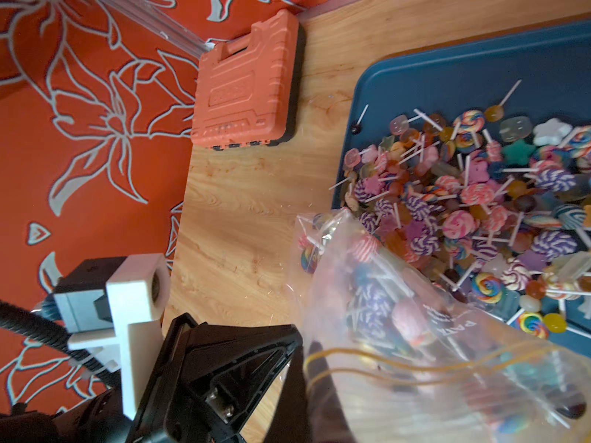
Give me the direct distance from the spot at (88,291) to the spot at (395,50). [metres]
0.390 metres
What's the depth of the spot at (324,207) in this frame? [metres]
0.379 metres
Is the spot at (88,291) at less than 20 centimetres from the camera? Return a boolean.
True
